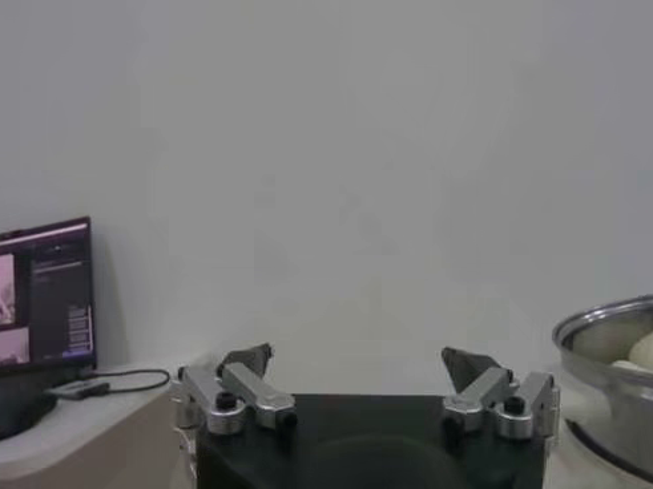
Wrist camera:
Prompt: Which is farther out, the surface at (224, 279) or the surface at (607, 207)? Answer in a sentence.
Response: The farther one is the surface at (224, 279).

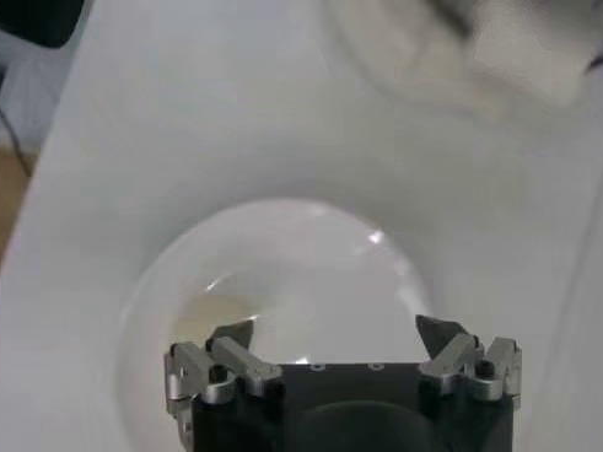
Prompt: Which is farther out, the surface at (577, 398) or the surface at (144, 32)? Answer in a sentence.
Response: The farther one is the surface at (577, 398).

